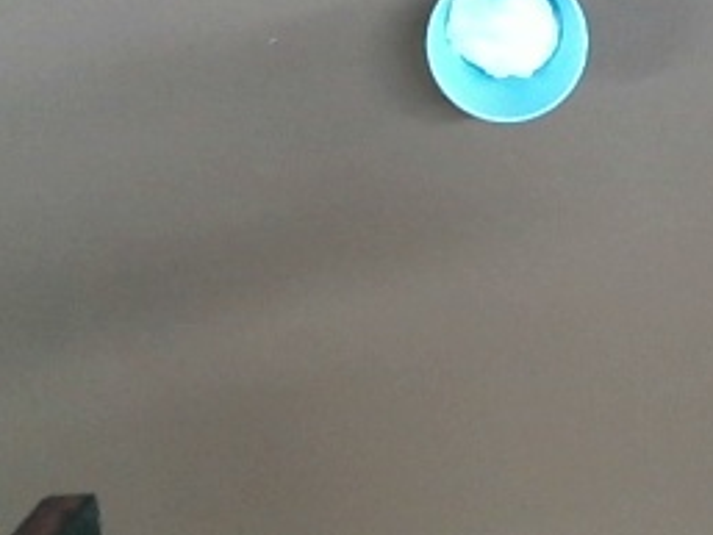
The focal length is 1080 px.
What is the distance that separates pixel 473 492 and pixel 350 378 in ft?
0.349

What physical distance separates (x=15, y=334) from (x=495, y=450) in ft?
0.960

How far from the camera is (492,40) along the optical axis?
0.553 meters

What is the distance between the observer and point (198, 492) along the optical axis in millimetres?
698

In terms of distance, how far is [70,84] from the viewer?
607 millimetres

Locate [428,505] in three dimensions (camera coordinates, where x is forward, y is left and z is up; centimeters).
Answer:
(68.7, -4.6, -14.5)

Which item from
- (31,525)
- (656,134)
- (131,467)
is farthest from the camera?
(131,467)

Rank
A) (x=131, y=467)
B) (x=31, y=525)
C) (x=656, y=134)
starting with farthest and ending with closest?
(x=131, y=467) > (x=656, y=134) > (x=31, y=525)

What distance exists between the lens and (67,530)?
0.150 m

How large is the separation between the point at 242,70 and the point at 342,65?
55 mm

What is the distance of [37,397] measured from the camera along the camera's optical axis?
0.684 m

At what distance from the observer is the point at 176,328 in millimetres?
657

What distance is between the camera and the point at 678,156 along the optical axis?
587 millimetres

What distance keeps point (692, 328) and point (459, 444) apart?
157mm

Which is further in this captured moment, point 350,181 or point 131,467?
point 131,467

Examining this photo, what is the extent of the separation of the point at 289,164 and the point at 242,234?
0.050 meters

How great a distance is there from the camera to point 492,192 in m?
0.606

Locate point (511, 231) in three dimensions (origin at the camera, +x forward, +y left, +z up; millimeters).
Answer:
(614, -89, 21)

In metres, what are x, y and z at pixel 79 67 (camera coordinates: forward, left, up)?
(0.603, 0.151, 0.111)

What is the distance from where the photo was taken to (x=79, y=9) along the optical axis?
590 millimetres

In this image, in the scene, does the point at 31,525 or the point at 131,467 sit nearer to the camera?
the point at 31,525

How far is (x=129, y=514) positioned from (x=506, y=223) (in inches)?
11.76
